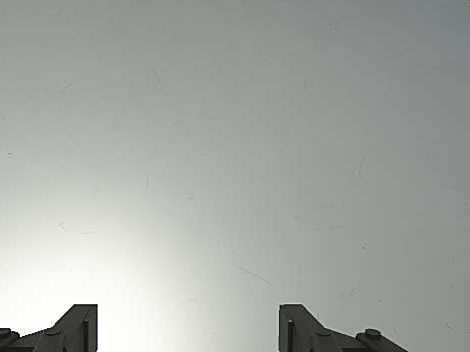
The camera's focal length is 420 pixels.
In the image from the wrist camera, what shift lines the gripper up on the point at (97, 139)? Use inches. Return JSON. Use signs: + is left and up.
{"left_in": 2.1, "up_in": 2.9}
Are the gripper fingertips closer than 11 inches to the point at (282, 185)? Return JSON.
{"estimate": true}
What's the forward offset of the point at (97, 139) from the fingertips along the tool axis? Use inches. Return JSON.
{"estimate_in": 3.5}
